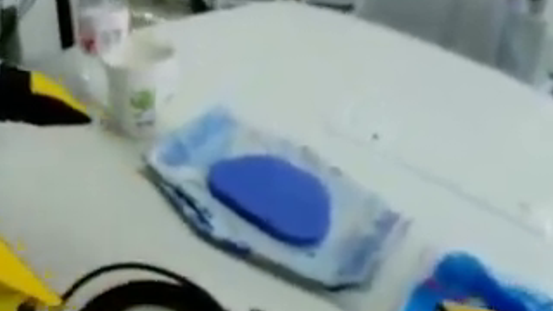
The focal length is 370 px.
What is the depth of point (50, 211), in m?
0.275
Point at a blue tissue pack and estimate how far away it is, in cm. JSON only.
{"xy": [462, 279], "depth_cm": 19.5}
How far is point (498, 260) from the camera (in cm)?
24.6
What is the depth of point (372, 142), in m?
0.391
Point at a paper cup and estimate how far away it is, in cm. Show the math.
Location: (135, 101)
Edges: (110, 89), (176, 80)
Apparent size = √((176 - 110)² + (89 - 80)²) = 67 px
True size ≈ 6.7 cm
Depth = focal length × true size / apparent size = 370 × 6.7 / 67 = 37.0 cm
